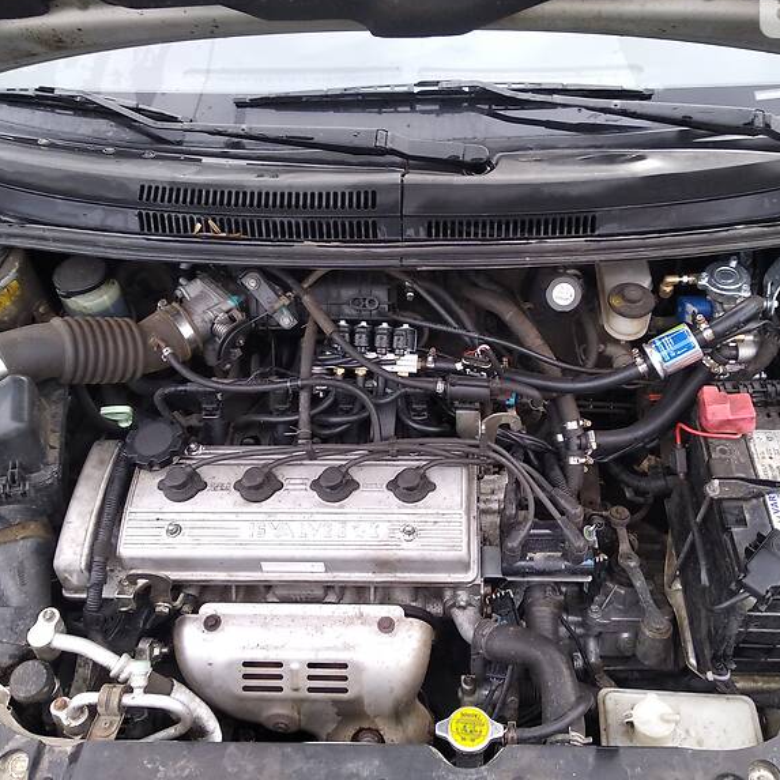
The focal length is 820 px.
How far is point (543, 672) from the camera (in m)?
0.845
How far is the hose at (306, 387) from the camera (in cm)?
100.6
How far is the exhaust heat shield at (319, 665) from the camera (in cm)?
98.0
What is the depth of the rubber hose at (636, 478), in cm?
105.0
